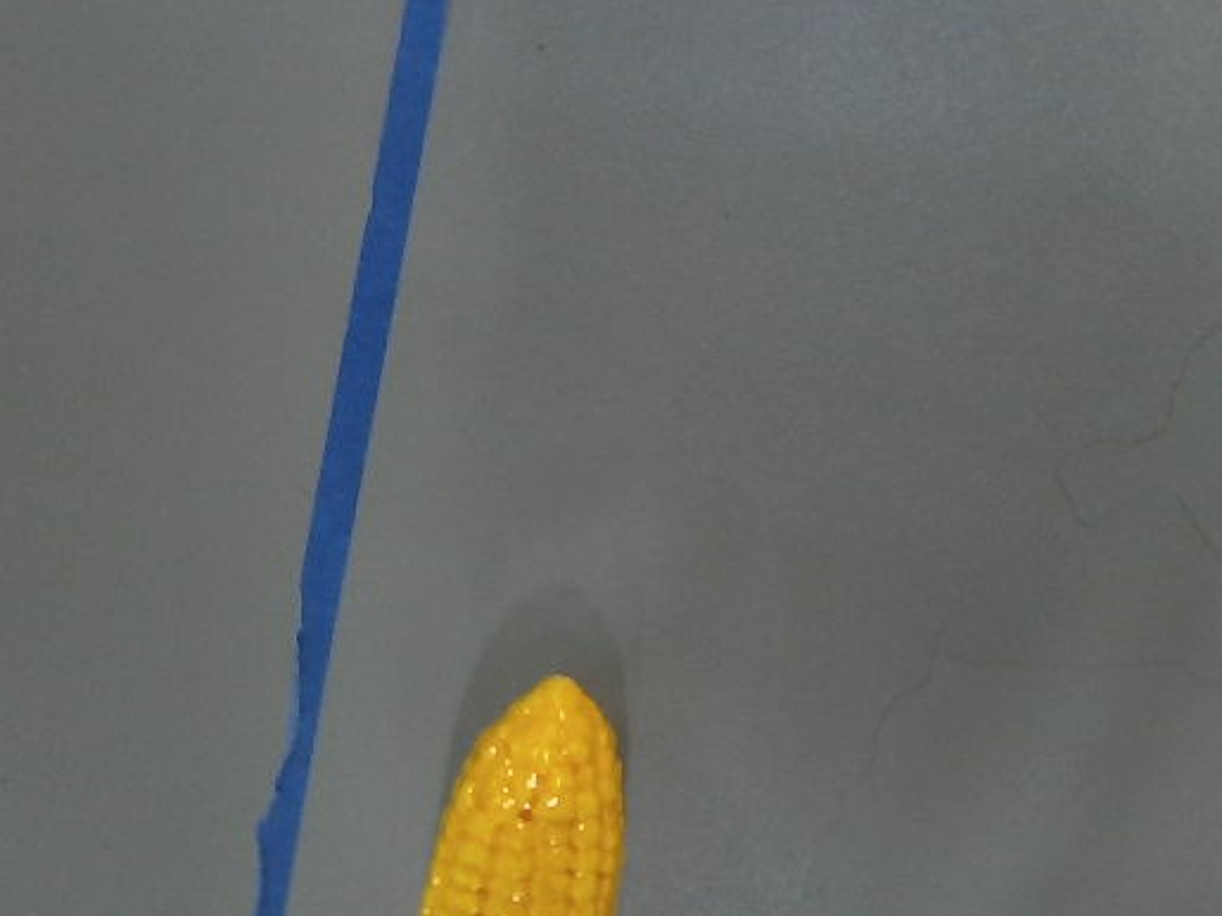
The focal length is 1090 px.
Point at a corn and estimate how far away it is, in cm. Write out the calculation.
Location: (527, 862)
Edge pixels: (447, 810), (622, 810)
Apparent size = 622 - 447 = 175 px
Actual size ≈ 3.5 cm
Depth = focal length · actual size / apparent size = 1090 · 3.5 / 175 = 21.8 cm
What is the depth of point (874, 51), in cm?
23.7
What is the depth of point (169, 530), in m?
0.255
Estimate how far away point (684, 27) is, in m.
0.240
